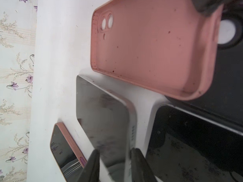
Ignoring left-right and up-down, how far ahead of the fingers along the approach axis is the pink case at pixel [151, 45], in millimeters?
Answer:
43 millimeters
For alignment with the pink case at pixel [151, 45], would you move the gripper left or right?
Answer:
right
